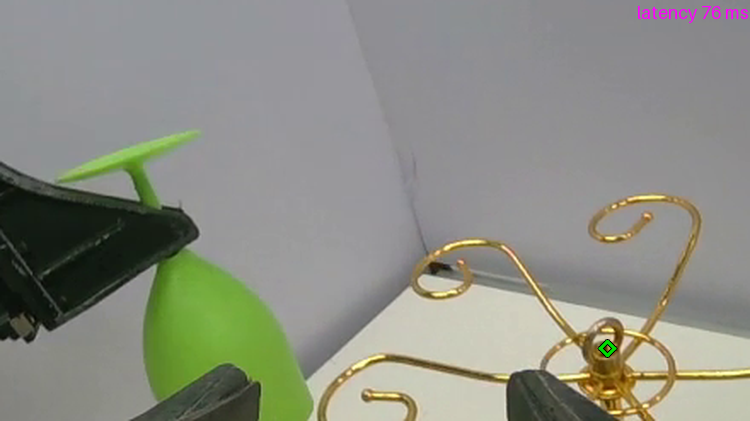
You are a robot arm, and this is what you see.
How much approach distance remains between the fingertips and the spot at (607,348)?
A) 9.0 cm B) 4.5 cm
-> A
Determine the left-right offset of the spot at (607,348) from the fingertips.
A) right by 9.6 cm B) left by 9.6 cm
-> A
